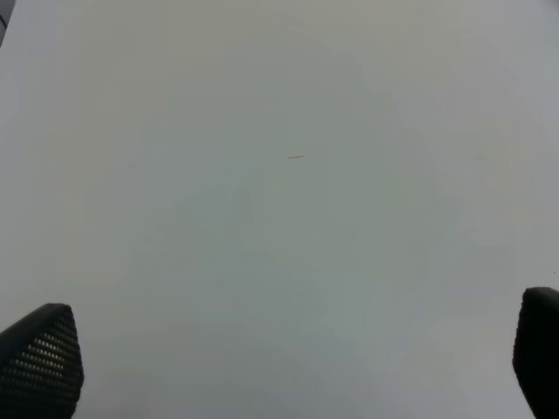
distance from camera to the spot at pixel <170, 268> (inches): 15.8
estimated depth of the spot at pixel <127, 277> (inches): 15.7
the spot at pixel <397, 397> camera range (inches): 13.6
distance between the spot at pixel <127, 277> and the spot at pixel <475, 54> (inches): 14.7
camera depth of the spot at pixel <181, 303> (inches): 15.2
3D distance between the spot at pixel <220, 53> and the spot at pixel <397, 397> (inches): 14.0
